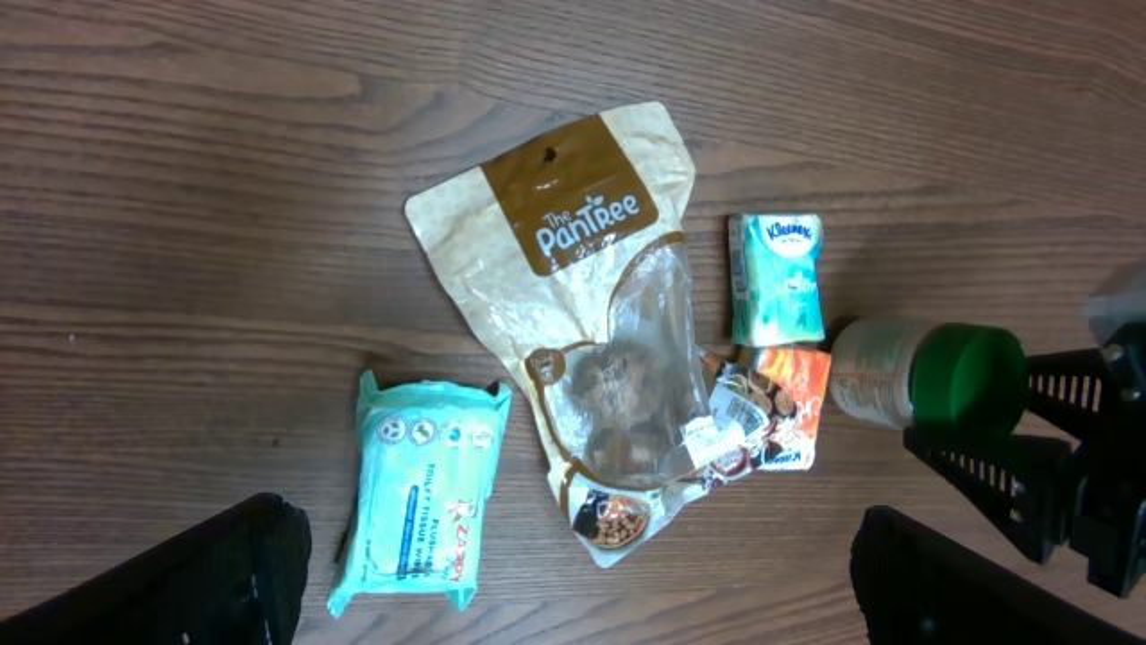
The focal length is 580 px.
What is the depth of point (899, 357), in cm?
31.8
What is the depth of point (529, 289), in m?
0.291
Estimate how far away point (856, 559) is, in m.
0.096
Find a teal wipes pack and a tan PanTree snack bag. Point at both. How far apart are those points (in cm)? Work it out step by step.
Teal wipes pack: pixel (432, 423), depth ≈ 29.3 cm
Tan PanTree snack bag: pixel (547, 230), depth ≈ 28.5 cm
Offset across the image ≈ 11.2 cm
Depth offset = 29.3 - 28.5 = 0.8 cm
Straight-line distance = √(offset across the image² + depth offset²) = √(11.2² + 0.8²) = 11.2 cm
